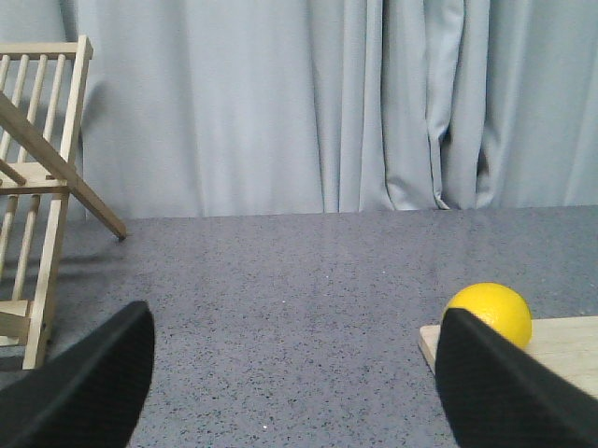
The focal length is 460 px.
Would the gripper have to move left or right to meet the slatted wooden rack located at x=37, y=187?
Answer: left
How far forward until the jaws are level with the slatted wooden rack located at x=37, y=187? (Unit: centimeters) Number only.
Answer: 34.6
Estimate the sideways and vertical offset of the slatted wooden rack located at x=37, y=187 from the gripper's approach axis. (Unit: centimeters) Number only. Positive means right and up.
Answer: [-25.6, -7.4]
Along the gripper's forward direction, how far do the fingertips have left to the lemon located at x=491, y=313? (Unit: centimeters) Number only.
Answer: 21.7
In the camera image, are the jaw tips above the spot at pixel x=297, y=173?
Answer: no
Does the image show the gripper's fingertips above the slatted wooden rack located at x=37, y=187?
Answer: no
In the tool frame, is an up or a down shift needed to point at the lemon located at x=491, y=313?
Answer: down
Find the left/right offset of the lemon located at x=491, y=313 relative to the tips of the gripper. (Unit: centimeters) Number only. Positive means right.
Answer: +15.6
